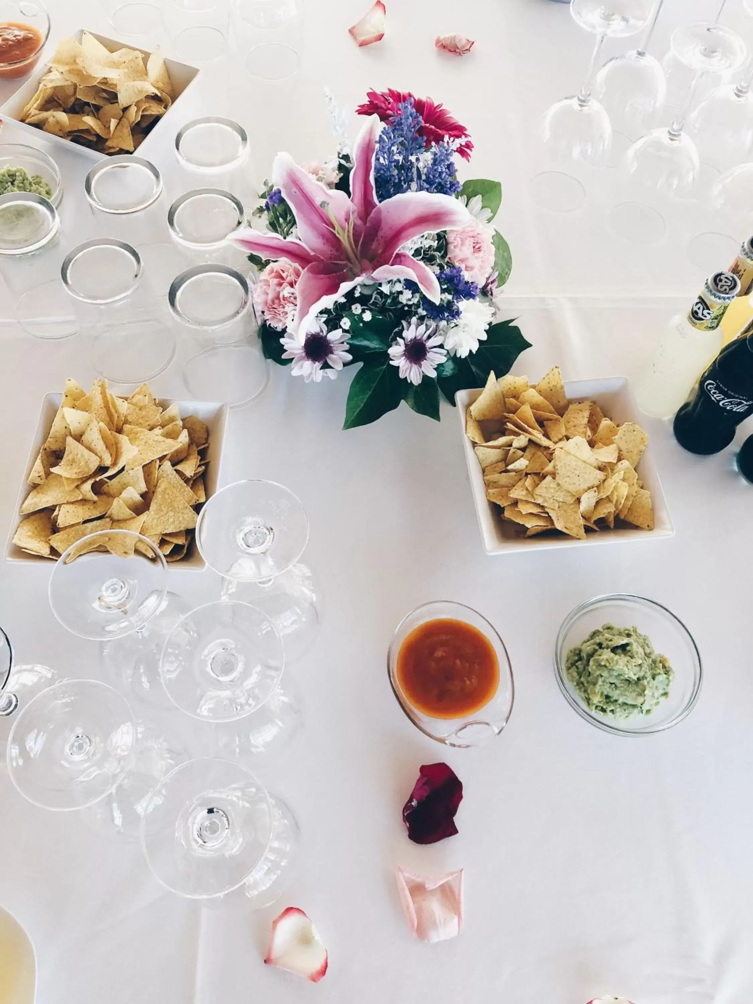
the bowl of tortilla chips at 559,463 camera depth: 86 centimeters
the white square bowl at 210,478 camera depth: 89 centimeters
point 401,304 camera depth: 87 centimeters
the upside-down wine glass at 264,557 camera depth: 86 centimeters
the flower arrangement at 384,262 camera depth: 81 centimeters
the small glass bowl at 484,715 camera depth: 84 centimeters
